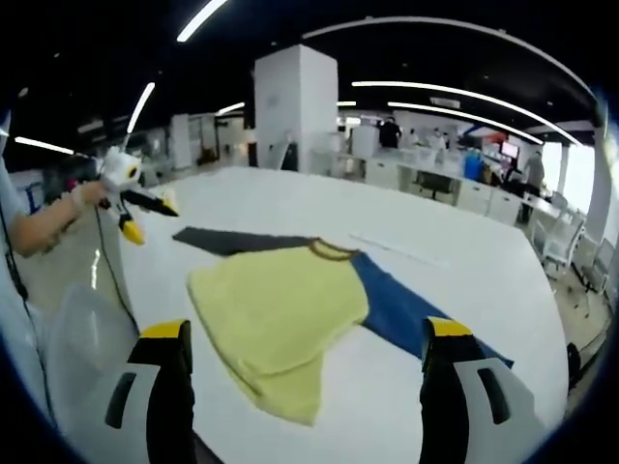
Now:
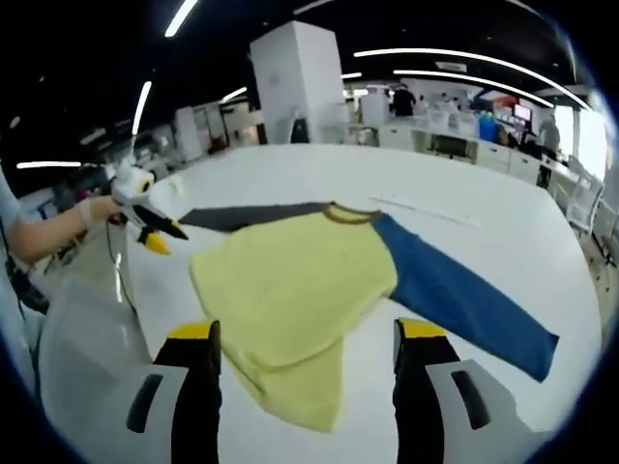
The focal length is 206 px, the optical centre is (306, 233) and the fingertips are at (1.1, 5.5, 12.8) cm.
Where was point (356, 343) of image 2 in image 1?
[333, 359]
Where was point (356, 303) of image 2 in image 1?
[334, 327]
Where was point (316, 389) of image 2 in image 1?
[301, 392]
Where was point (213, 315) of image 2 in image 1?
[211, 329]
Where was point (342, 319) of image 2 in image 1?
[323, 339]
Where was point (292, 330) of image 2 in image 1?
[282, 345]
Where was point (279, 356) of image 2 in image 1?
[271, 365]
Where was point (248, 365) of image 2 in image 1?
[246, 372]
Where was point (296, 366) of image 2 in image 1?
[285, 374]
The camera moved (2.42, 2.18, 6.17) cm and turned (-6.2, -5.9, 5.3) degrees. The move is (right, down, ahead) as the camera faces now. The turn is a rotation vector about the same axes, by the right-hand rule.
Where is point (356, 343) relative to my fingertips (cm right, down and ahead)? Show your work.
Match in image 1: (333, 359)
Lens distortion: too large to triangulate
Depth by eye: about 20.9 cm
Right of the camera: about 5.8 cm
Down from the camera: about 12.8 cm
Offset = (right, down, depth) - fingertips = (5.8, 12.8, 20.9) - (1.1, 5.5, 12.8) = (4.7, 7.3, 8.1) cm
If I closed now, would that point be between the fingertips? no
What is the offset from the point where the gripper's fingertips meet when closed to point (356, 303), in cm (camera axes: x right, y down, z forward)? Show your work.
Match in image 1: (334, 327)
Lens distortion: small
Without the rotation = (334, 327) rotated by (6.2, 5.9, -5.3) degrees = (362, 299)
Disparity in x = 362 - 356 = 6 px, too small to triangulate
Depth by eye: about 24.6 cm
Right of the camera: about 6.4 cm
Down from the camera: about 8.9 cm
Offset = (right, down, depth) - fingertips = (6.4, 8.9, 24.6) - (1.1, 5.5, 12.8) = (5.3, 3.4, 11.8) cm
If I closed now, would that point be between the fingertips? no
